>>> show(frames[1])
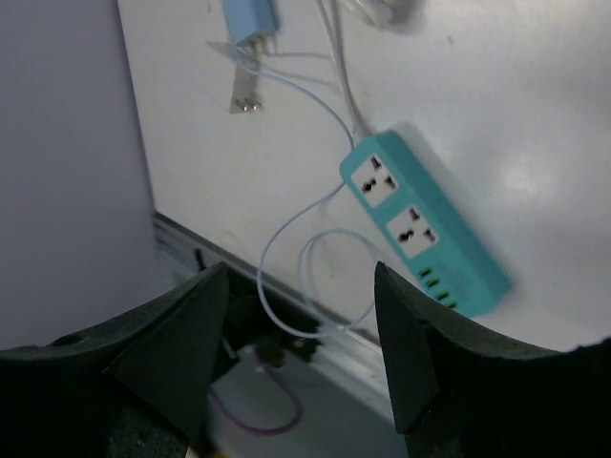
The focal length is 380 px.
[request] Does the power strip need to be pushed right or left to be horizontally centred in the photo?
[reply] Left.
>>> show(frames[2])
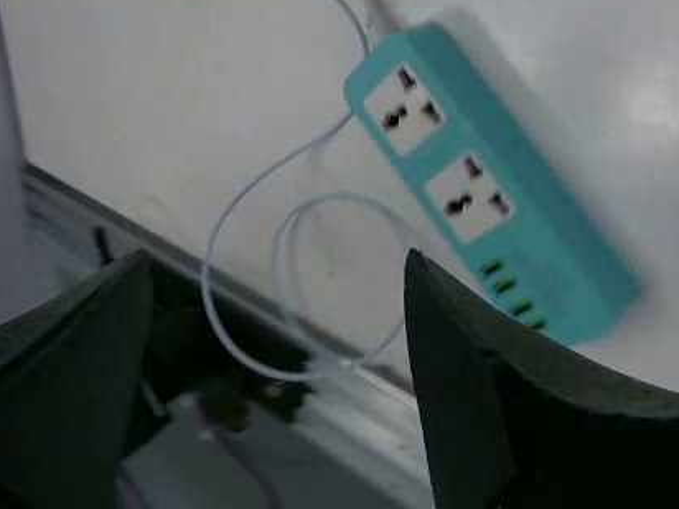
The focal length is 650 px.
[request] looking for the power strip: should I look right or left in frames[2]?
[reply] Right.
